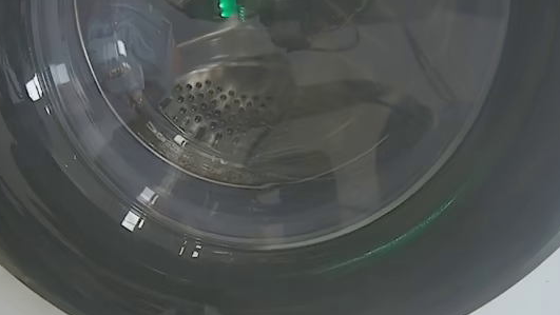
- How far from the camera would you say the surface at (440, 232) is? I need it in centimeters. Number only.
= 35.8
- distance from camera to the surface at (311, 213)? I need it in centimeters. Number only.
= 37.2
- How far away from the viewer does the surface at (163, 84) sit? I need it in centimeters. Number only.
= 35.0
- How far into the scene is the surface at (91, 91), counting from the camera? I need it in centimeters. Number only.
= 34.2
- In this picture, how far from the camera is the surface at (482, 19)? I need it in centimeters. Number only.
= 32.9
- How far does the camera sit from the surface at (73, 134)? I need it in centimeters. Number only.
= 34.0
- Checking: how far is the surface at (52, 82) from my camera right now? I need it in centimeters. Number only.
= 32.6
